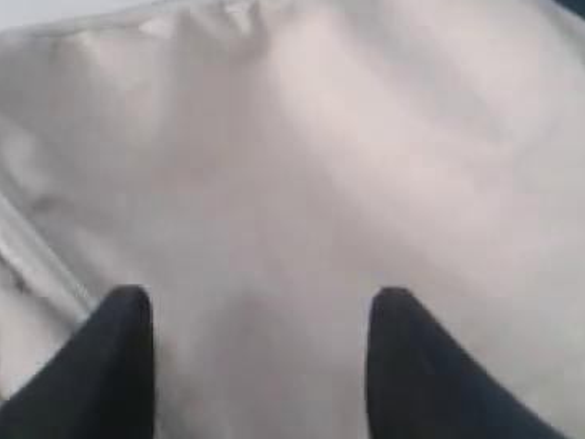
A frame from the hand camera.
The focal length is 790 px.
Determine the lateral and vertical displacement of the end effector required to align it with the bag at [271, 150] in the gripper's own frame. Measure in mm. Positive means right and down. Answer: [7, 62]
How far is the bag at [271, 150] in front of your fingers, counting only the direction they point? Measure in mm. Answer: 232
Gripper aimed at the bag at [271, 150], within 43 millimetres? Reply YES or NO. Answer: NO
